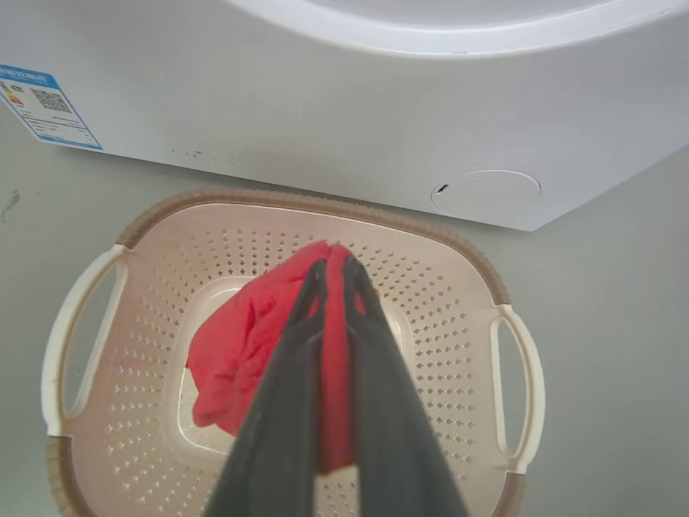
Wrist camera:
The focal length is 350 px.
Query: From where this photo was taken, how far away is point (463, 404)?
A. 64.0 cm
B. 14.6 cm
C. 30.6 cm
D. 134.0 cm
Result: C
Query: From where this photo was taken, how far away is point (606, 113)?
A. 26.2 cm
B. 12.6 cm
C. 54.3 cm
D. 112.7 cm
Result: A
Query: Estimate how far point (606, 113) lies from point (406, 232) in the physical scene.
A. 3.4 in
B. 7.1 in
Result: B
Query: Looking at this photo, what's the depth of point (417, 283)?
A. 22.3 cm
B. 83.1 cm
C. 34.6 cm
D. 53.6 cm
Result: C
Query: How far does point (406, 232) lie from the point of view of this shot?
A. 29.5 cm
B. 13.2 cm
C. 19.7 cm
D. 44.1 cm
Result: A
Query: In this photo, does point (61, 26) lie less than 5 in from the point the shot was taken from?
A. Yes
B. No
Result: B
